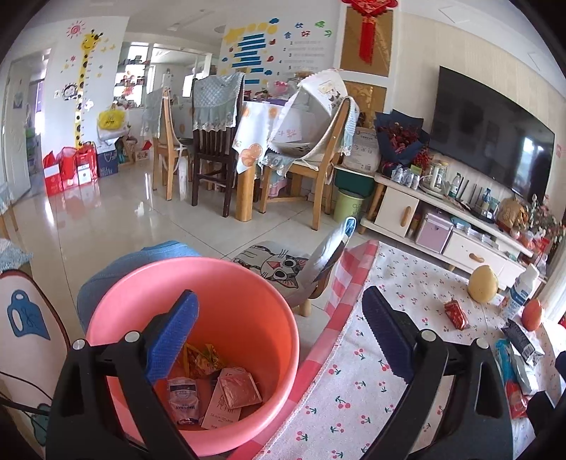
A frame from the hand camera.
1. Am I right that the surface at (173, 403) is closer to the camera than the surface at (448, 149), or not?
Yep
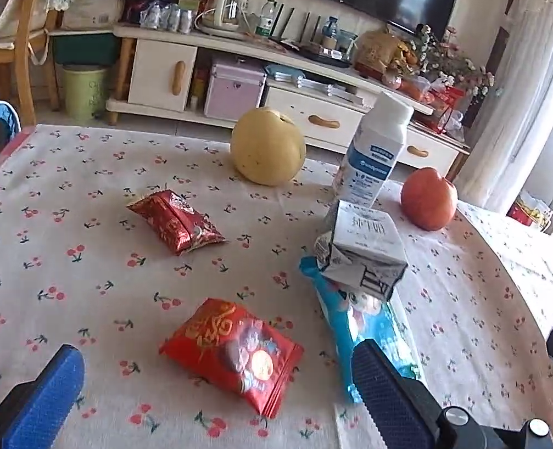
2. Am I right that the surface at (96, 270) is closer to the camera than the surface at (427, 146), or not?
Yep
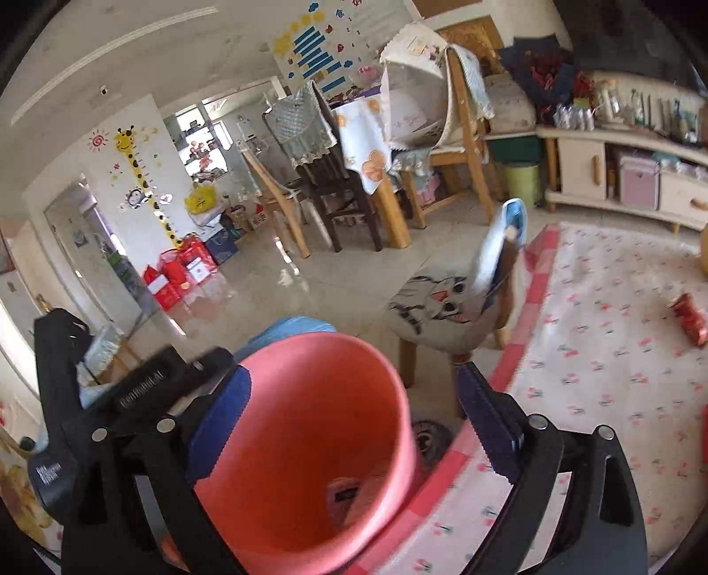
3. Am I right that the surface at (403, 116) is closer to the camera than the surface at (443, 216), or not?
Yep
